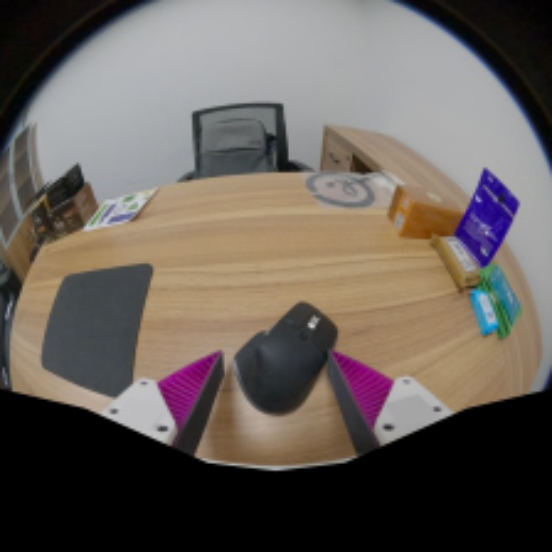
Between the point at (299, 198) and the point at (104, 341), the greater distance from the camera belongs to the point at (299, 198).
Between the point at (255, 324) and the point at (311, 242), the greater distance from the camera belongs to the point at (311, 242).
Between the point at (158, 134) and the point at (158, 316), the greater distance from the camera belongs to the point at (158, 134).
